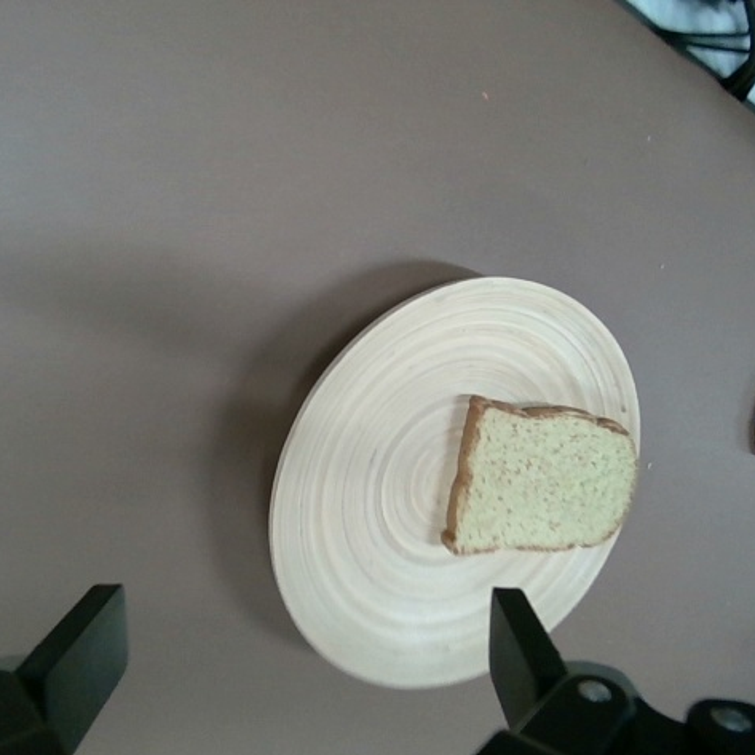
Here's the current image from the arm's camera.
Q1. If I wanted my jaws lined up with the bread seen at (545, 479), how far would I slide sideways?
1: right by 159 mm
2: left by 159 mm
A1. 1

Q2. I need the approach-axis distance from the fingertips to the plate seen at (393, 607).
1: 287 mm
2: 425 mm
A2. 1

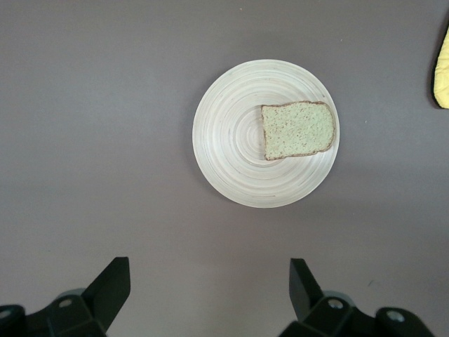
Q3. If I wanted my jaws lined up with the plate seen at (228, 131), how far would I slide sideways in mm?
A3. right by 13 mm

Q4. I need the approach-axis distance from the fingertips to the bread seen at (298, 128).
1: 796 mm
2: 401 mm
A4. 2

